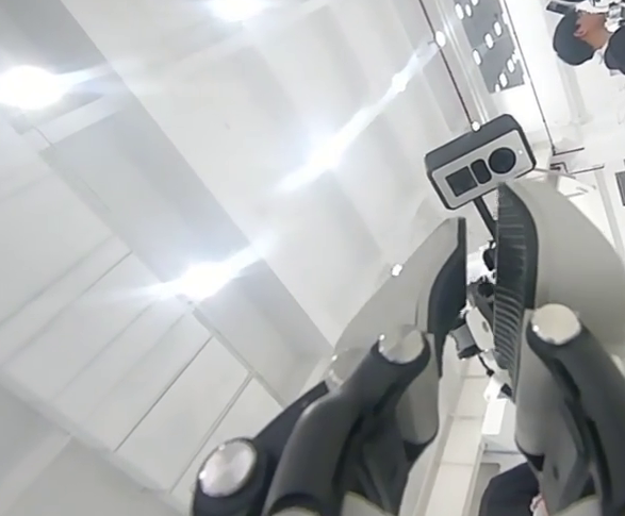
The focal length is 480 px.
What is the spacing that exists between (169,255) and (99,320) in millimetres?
801

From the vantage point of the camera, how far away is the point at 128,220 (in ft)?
17.558

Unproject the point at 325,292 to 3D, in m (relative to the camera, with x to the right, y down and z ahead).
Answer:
(0.252, 0.416, 6.367)

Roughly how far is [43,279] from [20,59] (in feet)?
6.451

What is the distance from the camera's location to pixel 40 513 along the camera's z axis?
513.6 cm

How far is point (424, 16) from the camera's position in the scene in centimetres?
668.1

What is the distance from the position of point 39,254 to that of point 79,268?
0.956 ft

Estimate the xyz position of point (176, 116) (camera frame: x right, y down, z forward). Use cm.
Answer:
(-122.1, -142.2, 526.3)

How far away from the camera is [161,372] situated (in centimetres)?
550.8

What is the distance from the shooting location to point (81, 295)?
5147 mm

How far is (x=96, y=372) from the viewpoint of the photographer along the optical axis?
525.1cm

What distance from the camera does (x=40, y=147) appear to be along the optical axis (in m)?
4.987

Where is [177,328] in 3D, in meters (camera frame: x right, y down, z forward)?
(-1.204, 0.671, 5.569)

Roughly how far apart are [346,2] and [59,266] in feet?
13.973

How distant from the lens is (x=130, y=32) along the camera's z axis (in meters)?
5.179

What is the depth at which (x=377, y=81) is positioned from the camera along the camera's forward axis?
6.388 meters

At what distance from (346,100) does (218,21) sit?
5.467 ft

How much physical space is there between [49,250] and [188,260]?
1106mm
